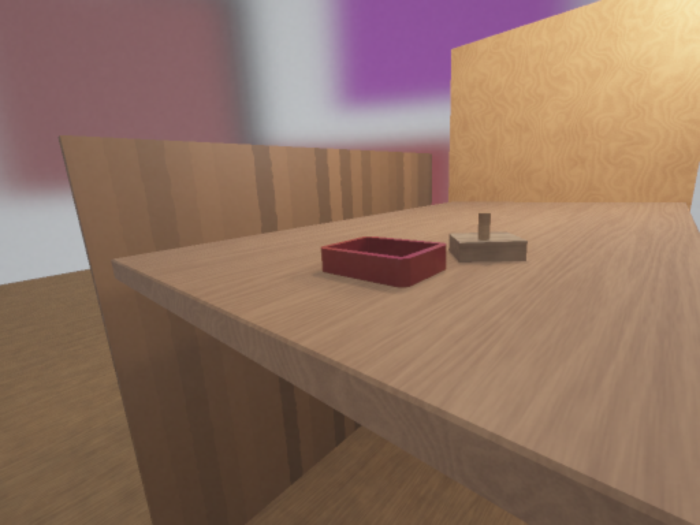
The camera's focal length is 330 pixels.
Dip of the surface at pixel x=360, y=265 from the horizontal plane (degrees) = 90
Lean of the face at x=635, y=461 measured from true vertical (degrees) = 90
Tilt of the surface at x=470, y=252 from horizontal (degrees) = 90
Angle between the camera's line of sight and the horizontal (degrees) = 14
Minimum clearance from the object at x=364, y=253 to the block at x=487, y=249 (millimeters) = 26
